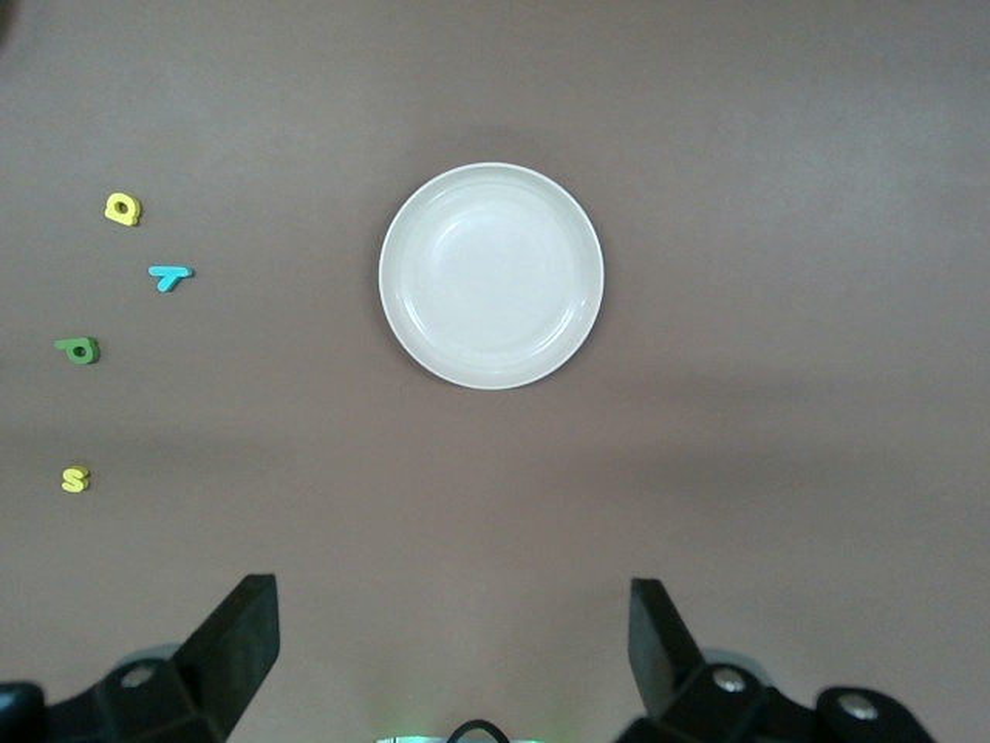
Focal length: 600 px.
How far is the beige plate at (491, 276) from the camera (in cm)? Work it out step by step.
True size: about 20.0 cm
Opposite edges: (491, 163), (491, 390)
Apparent size = 390 - 163 = 227 px
Depth = focal length * true size / apparent size = 600 * 20.0 / 227 = 52.9 cm
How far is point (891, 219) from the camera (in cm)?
54.6
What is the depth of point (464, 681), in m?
0.649
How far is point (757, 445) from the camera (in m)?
0.592
